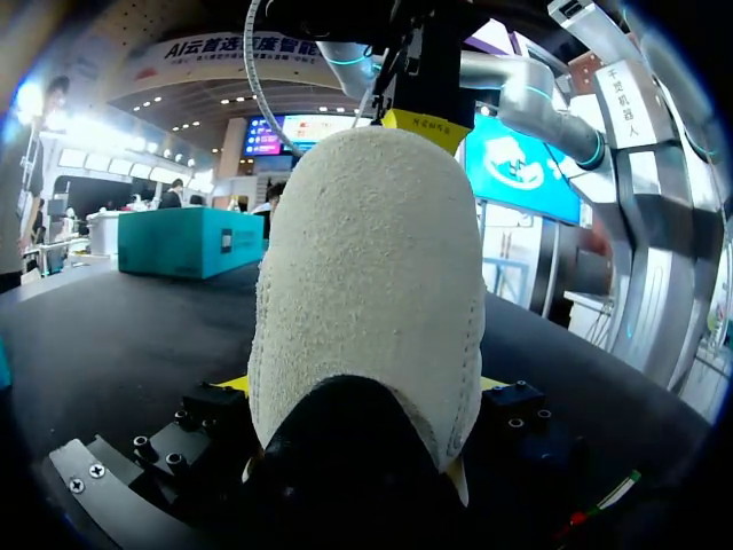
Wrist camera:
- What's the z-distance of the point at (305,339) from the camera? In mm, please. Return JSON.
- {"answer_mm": 57}
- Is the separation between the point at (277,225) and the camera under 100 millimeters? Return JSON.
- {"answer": true}
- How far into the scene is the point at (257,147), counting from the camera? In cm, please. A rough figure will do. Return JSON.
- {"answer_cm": 588}
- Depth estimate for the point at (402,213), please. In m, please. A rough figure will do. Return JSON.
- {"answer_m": 0.06}
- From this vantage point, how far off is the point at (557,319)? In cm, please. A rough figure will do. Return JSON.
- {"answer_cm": 157}
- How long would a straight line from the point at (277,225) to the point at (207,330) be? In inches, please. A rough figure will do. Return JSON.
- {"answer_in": 8}
